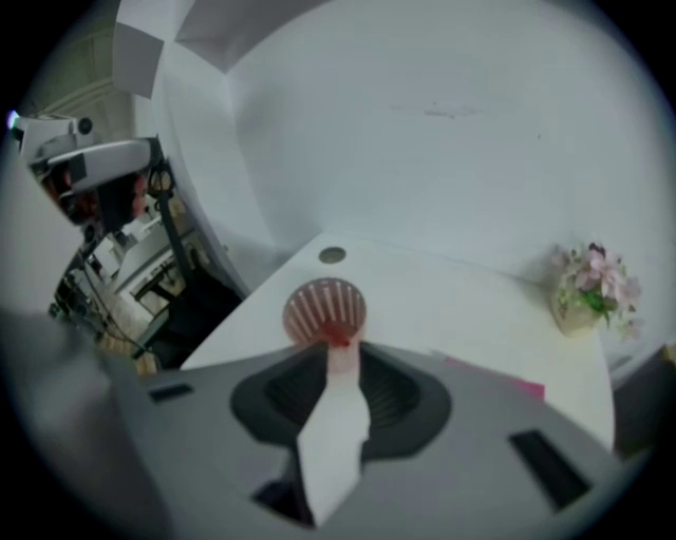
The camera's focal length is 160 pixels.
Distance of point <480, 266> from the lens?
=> 0.299 meters
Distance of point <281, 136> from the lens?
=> 0.332 meters
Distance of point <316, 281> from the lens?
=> 0.189 meters
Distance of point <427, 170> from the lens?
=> 0.247 meters
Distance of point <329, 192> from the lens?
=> 0.387 meters
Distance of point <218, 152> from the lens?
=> 0.357 meters
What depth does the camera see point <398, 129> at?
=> 0.223 meters
